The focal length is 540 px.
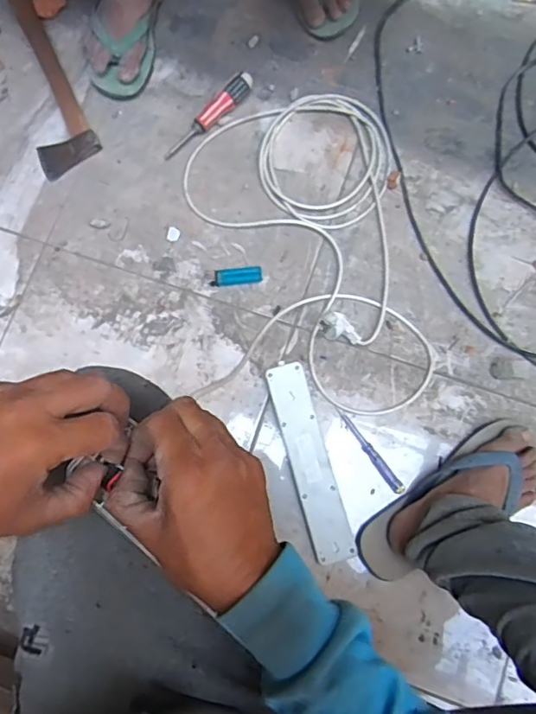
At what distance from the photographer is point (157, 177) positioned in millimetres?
835

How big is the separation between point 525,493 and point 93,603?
551 millimetres

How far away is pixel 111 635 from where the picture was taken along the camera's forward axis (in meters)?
0.39

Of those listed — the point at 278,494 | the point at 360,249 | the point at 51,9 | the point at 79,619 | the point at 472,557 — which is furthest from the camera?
the point at 51,9

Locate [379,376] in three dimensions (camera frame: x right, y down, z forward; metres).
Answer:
(0.157, 0.028, 0.762)

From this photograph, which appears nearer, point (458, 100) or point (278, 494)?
point (278, 494)

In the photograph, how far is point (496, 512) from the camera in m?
0.61

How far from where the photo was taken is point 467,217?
810mm

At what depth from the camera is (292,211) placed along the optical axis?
0.81 meters

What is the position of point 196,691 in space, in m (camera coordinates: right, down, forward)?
(-0.052, 0.245, 0.394)

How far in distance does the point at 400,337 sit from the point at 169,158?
1.474 feet

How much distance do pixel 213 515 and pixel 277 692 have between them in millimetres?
108

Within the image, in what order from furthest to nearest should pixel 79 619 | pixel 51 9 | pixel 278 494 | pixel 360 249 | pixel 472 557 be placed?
pixel 51 9 > pixel 360 249 > pixel 278 494 > pixel 472 557 > pixel 79 619

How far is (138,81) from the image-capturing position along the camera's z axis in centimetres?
85.7

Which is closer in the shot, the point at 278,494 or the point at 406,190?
the point at 278,494

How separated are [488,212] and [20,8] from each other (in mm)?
821

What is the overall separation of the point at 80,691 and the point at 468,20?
3.438ft

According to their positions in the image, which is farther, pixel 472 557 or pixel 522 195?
pixel 522 195

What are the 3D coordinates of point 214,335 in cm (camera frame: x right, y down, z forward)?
(-7.7, -3.1, 78.2)

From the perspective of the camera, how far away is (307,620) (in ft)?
1.00

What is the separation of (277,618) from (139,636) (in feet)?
0.48

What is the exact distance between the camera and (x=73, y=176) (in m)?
0.83

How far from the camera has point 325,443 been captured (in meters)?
0.75
